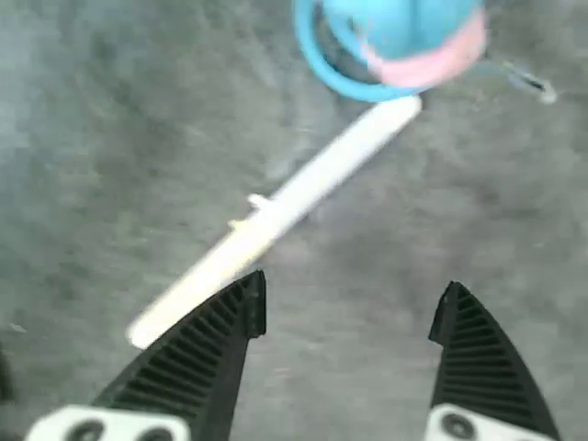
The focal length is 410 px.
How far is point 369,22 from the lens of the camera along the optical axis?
142 mm

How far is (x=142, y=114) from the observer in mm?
153

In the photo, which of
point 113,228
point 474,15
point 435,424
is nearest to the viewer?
point 435,424

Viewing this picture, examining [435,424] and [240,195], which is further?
[240,195]

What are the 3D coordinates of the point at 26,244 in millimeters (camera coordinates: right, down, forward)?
(-110, 10, 165)

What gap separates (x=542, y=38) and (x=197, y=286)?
0.500 feet

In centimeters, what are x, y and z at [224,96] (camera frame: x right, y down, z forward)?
(-2.9, -4.5, 15.1)

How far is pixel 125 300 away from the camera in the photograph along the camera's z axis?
0.554 ft

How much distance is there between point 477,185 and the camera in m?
0.154

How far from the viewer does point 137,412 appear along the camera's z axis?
77 millimetres

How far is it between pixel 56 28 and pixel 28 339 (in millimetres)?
125

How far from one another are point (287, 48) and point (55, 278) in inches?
5.05

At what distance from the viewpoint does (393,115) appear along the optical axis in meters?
0.142

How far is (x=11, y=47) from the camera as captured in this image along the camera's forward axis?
0.490ft

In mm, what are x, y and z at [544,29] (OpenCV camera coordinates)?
(83, -66, 143)

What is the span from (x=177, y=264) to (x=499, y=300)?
0.127 metres

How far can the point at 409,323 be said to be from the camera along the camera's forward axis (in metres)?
0.165

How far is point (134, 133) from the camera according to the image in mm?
154

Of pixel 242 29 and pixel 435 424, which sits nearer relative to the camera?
pixel 435 424

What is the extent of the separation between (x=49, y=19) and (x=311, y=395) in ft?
0.574

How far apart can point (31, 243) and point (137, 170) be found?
54mm

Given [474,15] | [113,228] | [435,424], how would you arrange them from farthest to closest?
[113,228], [474,15], [435,424]

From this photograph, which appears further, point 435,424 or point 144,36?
point 144,36
